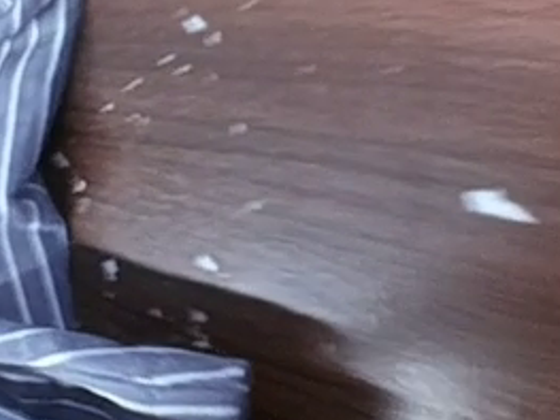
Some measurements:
1. Need the closer of the spot at (81, 357) and the spot at (518, 276) to the camera. Tell me briefly.
It looks like the spot at (518, 276) is nearer.
2. depth of the spot at (390, 178)
Tell me briefly.
About 108 mm from the camera.
3. How far away does the spot at (305, 316) sit from the point where this was shot? Tell me briefly.
Its depth is about 118 mm.
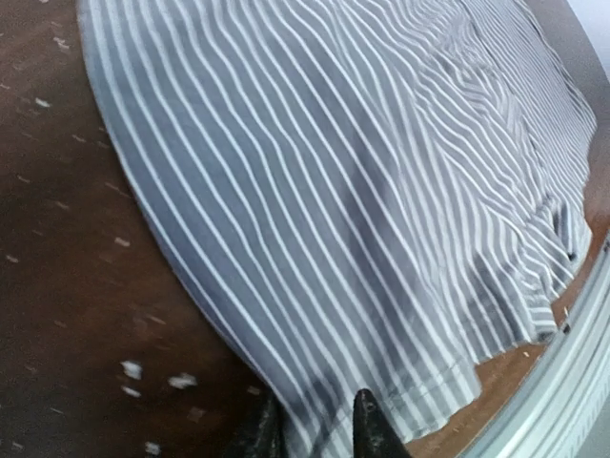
4. depth of the spot at (171, 32)
Tell me briefly.
About 90 mm from the camera.
5. How far away does the spot at (99, 56) sit from the point where this was shot? Tell me briefly.
Its depth is about 80 mm.
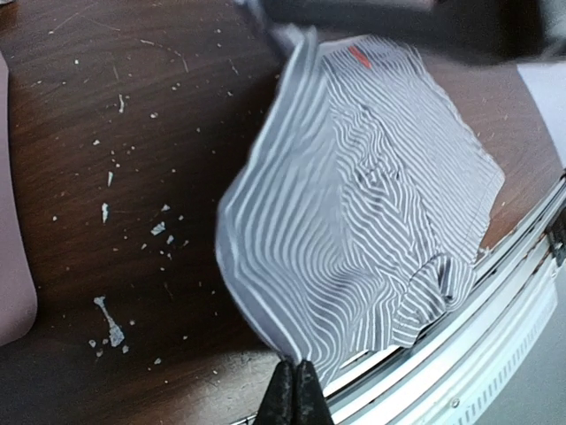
6. depth of the spot at (209, 330)
Tell me briefly.
About 170 mm from the camera.
7. How far away does the spot at (103, 285) sit from the point where this was shot? Tell me briefly.
Its depth is about 153 mm.
